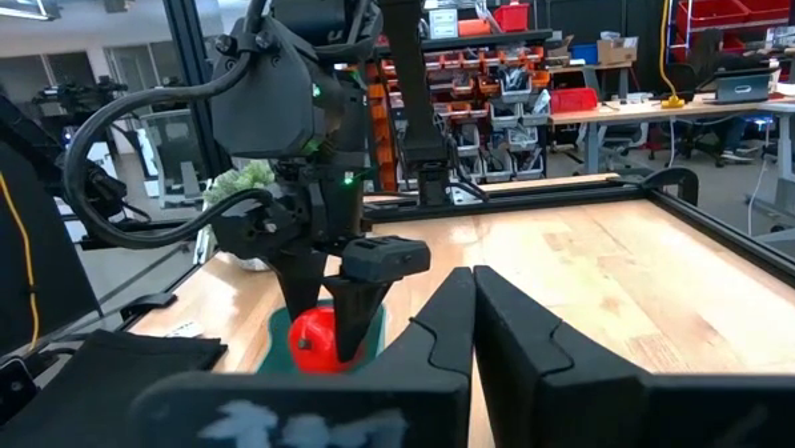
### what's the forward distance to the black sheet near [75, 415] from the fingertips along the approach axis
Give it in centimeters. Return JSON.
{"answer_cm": 15.9}

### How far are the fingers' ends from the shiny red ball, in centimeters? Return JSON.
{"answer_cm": 25.6}

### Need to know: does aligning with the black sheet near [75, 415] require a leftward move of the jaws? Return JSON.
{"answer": true}

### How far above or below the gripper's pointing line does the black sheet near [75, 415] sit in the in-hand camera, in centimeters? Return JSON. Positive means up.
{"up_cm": -21.2}

